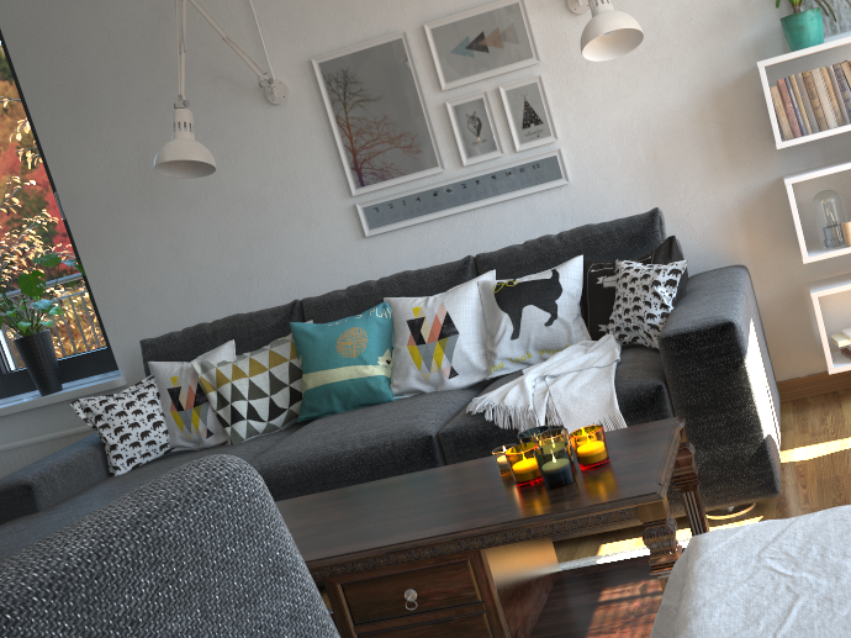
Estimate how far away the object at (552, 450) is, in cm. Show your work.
Edge pixels: (561, 426), (541, 468)
Actual size ≈ 10.7 cm
Apparent size = sqrt((561 - 541)^2 + (468 - 426)^2) = 47 px
Focal length ≈ 1090 px
Depth = focal length * actual size / apparent size = 1090 * 10.7 / 47 = 248.1 cm
